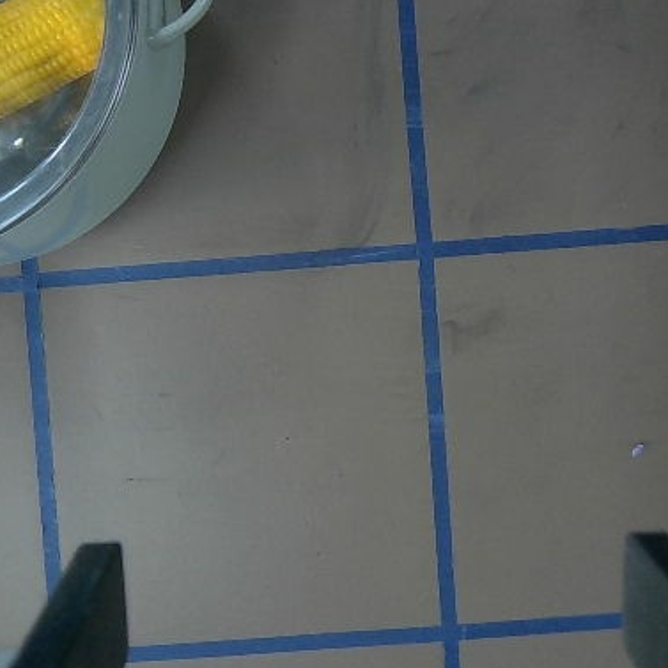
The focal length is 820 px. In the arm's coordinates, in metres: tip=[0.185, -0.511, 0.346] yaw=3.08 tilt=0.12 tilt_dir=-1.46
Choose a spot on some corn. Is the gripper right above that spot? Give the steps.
Corn: at (38, 43)
Where the gripper would land: (341, 361)
Gap right in the picture ~ -0.151 m
Gap up in the picture ~ 0.171 m
Picture right, in the arm's axes = (cos(yaw), sin(yaw)) = (cos(3.08), sin(3.08)) = (-0.998, 0.062)
Picture up, in the arm's axes = (-sin(yaw), cos(yaw)) = (-0.062, -0.998)
Move = gap right * picture right + gap up * picture up = -0.151 * (-0.998, 0.062) + 0.171 * (-0.062, -0.998) = (0.140, -0.180) m
Target = tip + move = (0.185, -0.511) + (0.140, -0.180) = (0.325, -0.691) m
Length of the move = sqrt(0.140**2 + (-0.180)**2) = 0.228 m
Lined up (within 0.02 m)? 0.228 >= 0.02, so no
